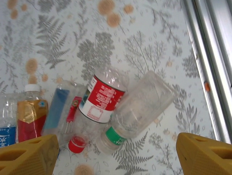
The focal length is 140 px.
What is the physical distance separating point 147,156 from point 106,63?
0.197m

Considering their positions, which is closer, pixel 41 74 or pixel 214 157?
pixel 214 157

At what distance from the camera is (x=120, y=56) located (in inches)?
11.65

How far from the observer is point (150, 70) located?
0.898ft

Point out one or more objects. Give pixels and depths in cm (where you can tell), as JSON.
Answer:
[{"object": "red-label bottle", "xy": [103, 98], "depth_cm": 22.8}, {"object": "clear green-ringed bottle", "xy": [145, 105]}]

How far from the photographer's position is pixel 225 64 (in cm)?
23.6

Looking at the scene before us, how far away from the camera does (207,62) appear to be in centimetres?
24.6

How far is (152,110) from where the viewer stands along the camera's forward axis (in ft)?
0.797

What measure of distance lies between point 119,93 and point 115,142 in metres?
0.083

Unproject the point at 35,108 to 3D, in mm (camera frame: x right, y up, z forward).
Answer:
(-164, -43, 295)

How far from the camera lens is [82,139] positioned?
27.6cm

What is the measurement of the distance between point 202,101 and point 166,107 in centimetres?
6.1

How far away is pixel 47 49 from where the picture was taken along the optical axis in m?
0.358

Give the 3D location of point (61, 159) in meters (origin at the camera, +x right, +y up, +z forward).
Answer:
(-0.117, -0.159, 0.314)

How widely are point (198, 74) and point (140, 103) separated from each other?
0.115m

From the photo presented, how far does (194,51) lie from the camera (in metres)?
0.254

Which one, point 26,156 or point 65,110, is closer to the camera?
point 26,156

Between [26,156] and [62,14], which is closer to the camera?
[26,156]
